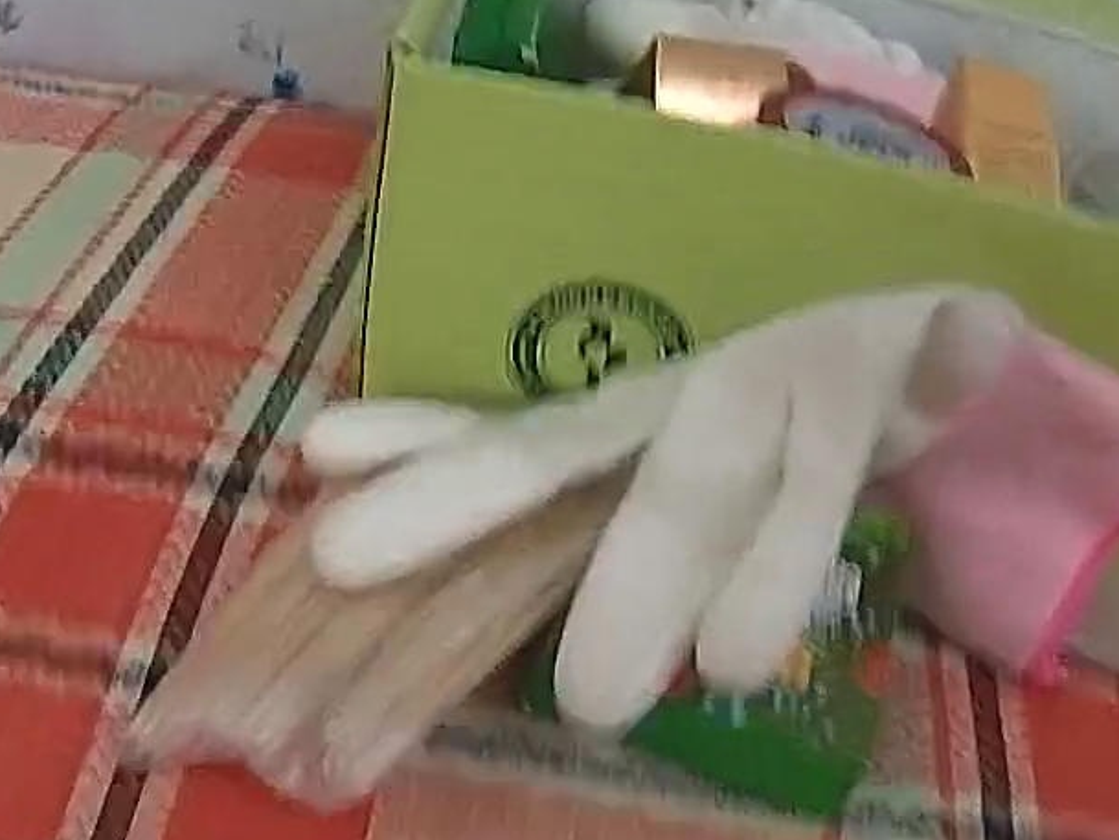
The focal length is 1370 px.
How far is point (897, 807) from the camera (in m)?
0.243
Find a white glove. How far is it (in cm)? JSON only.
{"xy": [756, 445], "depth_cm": 21.3}
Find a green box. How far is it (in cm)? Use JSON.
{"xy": [561, 238], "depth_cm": 24.4}
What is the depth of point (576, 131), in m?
0.227
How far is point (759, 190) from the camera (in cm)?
23.3
